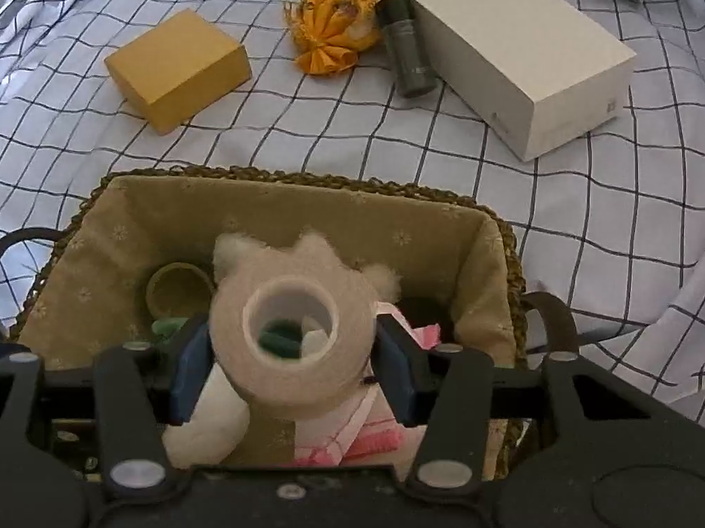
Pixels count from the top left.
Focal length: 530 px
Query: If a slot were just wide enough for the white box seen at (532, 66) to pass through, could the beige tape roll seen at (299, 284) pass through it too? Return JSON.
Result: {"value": "yes"}
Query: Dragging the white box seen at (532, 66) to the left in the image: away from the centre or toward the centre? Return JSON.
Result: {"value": "toward the centre"}
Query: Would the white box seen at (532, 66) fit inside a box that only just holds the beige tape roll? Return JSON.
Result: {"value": "no"}
